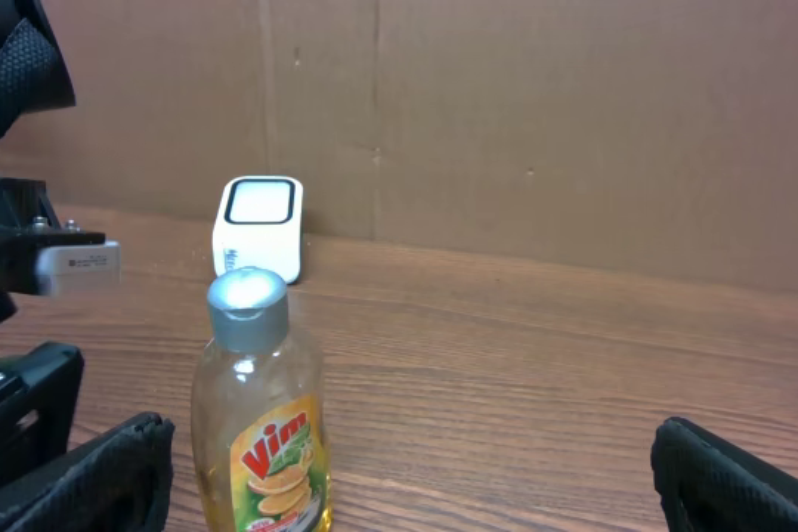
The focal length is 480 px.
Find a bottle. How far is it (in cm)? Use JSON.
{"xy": [259, 435], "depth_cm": 20.4}
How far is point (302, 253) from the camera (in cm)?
53.3
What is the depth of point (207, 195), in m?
0.678
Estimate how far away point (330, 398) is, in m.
0.371
